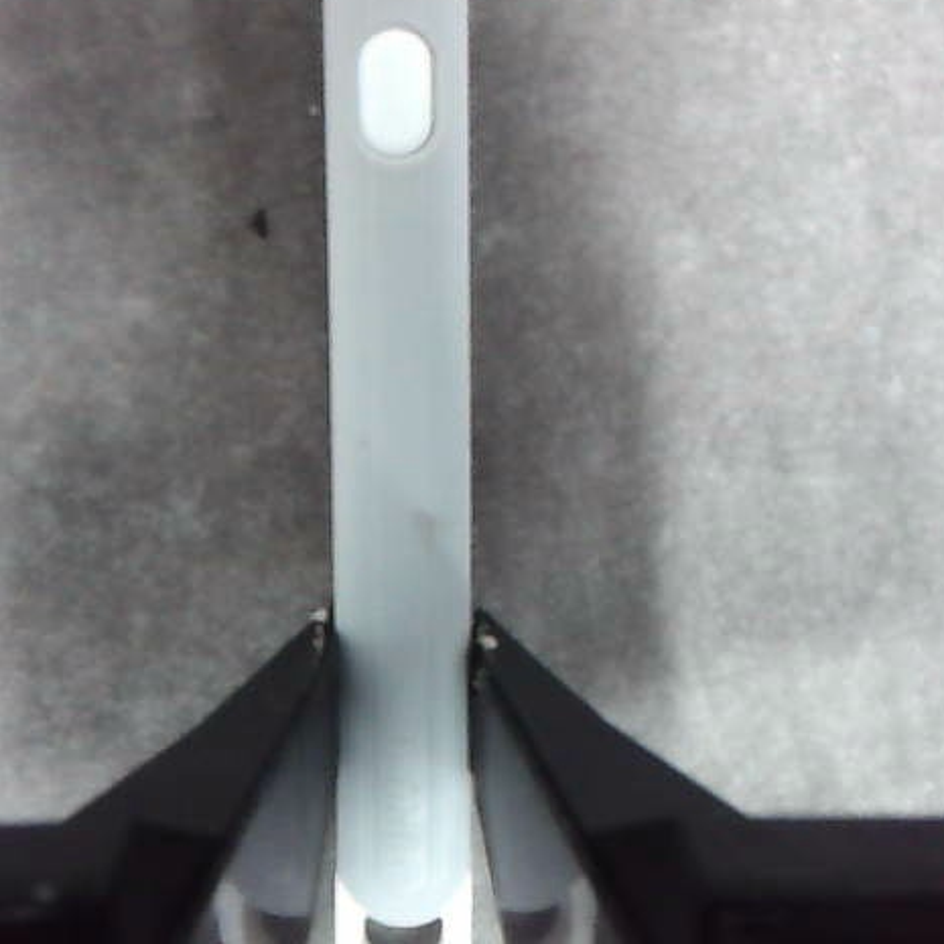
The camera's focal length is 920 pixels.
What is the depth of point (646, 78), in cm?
14.4
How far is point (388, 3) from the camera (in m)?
0.110
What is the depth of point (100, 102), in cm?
13.3
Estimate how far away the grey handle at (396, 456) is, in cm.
11.3
